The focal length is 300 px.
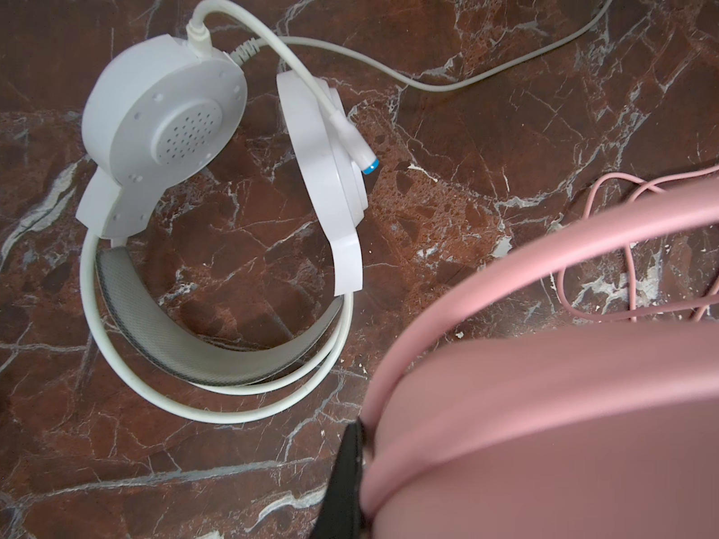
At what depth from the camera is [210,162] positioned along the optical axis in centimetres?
24.6

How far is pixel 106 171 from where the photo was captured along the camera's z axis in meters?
0.17

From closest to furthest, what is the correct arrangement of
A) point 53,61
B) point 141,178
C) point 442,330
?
point 442,330 → point 141,178 → point 53,61

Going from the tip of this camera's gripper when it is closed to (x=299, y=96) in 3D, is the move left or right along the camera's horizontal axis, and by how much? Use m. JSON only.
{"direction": "left", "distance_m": 0.031}

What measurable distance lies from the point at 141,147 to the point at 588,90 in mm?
343

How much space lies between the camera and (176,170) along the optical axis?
0.21 metres

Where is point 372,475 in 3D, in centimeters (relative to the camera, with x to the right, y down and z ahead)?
(0.3, 4.5, 7.0)

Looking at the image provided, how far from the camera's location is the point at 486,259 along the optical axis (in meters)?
0.26

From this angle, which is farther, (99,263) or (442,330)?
(99,263)

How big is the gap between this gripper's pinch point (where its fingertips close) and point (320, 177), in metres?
0.11

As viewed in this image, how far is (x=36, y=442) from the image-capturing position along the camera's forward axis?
0.802 ft

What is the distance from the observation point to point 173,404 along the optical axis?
0.692 ft

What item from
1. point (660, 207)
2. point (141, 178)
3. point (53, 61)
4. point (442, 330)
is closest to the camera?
point (660, 207)

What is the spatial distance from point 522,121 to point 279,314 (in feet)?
0.84

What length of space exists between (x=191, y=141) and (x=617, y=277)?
354 mm

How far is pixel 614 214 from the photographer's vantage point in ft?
0.16

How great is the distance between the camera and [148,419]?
248 millimetres

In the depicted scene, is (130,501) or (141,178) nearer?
(141,178)

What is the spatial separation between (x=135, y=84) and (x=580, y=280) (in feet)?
1.10

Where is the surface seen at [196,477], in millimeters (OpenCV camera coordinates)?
(-133, 159, 250)

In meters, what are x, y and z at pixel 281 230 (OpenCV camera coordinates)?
(-0.063, -0.030, 0.249)

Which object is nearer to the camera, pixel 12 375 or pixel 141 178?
pixel 141 178

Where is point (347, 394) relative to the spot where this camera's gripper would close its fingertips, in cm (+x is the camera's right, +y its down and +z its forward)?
(-1.1, 4.7, 15.9)

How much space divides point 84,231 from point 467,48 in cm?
34.1

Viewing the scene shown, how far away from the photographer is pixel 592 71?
0.845 ft

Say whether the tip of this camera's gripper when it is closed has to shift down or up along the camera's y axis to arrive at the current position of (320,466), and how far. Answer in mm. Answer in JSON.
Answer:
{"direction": "down", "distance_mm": 103}

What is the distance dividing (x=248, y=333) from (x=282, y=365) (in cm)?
6.0
